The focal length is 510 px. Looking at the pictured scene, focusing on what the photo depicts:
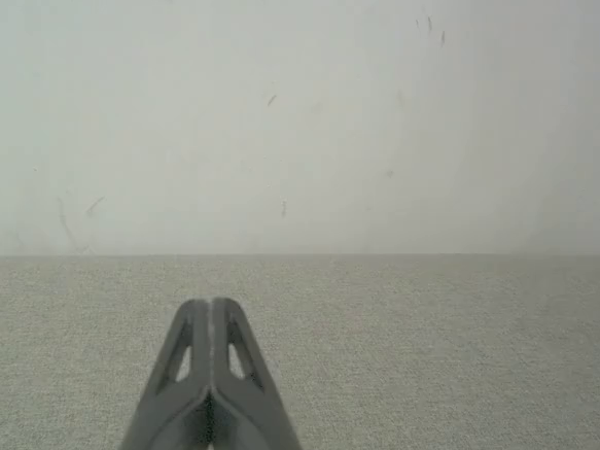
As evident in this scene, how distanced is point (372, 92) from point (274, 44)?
0.123 m

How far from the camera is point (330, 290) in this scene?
0.418 meters

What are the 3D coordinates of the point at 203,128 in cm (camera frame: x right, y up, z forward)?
(-10.9, 10.7, 55.9)

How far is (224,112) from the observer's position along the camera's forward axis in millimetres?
557

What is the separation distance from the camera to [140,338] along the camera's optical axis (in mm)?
327

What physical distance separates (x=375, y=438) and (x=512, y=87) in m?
0.483

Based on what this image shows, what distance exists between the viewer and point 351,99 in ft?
1.910

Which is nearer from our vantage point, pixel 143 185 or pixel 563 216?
pixel 143 185

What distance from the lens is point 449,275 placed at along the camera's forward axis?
1.525 ft

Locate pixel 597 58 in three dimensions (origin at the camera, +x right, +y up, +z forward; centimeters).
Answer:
(33.7, 19.0, 62.8)

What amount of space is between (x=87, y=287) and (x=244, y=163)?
257 mm

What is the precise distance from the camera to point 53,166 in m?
0.539

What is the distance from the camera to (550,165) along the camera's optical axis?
2.237 feet

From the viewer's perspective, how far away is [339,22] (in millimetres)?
541

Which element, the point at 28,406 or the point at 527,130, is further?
the point at 527,130

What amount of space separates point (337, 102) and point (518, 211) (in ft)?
0.972

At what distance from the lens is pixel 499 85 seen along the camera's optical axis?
616 millimetres

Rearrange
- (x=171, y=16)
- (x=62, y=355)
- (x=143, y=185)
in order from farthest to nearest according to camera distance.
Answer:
1. (x=143, y=185)
2. (x=171, y=16)
3. (x=62, y=355)

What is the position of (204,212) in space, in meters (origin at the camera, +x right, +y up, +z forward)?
(-0.117, 0.014, 0.606)

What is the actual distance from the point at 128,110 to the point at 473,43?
0.383 metres

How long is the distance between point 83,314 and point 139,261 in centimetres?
11.0

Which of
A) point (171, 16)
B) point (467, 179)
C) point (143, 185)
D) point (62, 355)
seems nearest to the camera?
point (62, 355)

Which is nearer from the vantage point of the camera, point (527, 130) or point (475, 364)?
point (475, 364)
